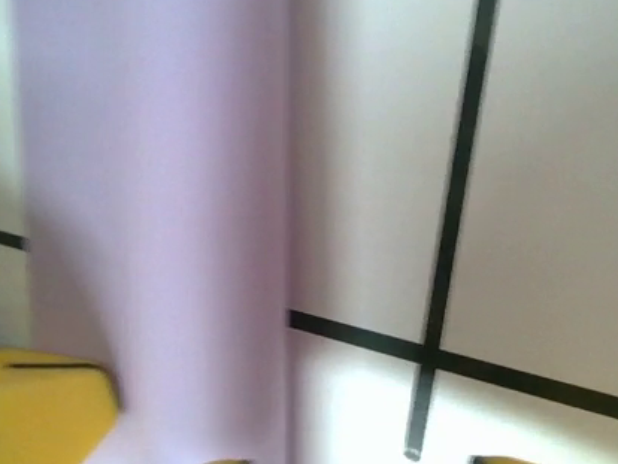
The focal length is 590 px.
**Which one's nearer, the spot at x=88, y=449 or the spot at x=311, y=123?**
The spot at x=311, y=123

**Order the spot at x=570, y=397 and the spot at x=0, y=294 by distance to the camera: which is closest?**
The spot at x=570, y=397

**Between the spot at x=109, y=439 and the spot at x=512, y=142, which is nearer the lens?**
The spot at x=512, y=142

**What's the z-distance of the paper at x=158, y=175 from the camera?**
About 13.9 centimeters

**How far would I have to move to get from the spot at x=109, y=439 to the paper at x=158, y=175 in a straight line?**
About 7.3 centimeters

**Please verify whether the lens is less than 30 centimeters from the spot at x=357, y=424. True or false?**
True

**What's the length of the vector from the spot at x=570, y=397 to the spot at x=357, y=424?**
About 4.3 centimeters

